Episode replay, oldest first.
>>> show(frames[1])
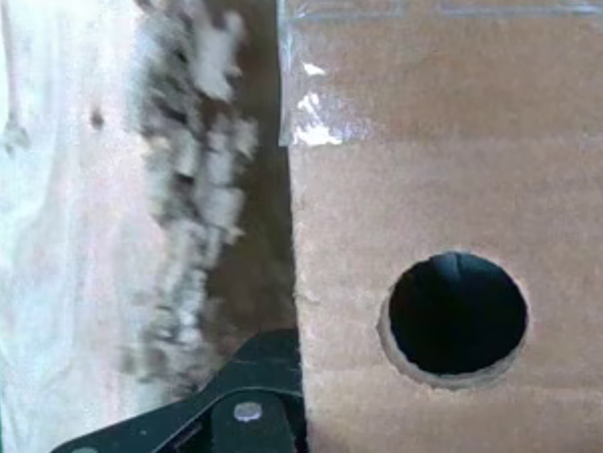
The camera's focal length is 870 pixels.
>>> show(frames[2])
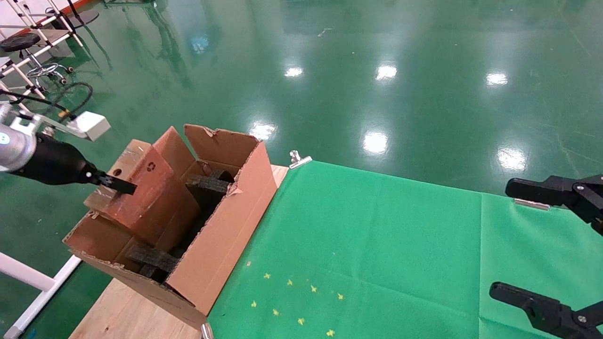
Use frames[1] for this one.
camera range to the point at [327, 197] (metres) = 0.117
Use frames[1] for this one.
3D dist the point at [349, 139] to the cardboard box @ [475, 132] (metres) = 0.017
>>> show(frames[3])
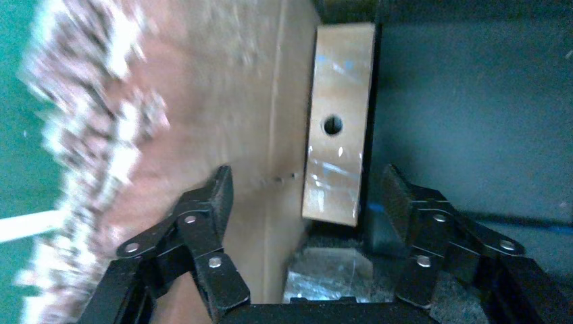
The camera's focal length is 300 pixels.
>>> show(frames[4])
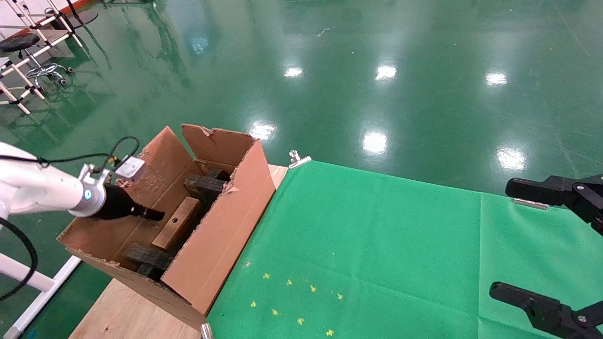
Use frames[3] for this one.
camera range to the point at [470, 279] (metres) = 0.107
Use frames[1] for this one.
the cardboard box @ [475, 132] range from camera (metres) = 0.113
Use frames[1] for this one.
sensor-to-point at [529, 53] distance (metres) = 0.111
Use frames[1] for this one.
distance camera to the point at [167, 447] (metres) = 0.122
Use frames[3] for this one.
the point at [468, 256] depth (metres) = 0.104
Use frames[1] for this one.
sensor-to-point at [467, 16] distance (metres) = 0.112
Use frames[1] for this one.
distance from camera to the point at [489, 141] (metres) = 0.113
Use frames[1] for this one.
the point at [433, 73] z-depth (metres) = 0.113
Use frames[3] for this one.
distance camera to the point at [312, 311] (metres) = 0.073
